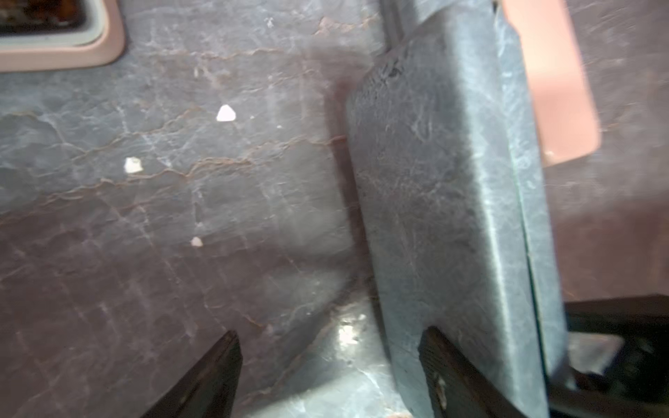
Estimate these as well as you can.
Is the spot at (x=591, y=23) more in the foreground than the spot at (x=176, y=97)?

no

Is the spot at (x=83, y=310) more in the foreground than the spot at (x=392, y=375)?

yes

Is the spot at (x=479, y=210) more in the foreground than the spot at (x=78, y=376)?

yes

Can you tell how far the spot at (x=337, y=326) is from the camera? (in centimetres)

13.0

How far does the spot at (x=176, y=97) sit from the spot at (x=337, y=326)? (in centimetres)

14.0

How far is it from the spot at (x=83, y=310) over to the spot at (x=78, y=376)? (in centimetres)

2.4

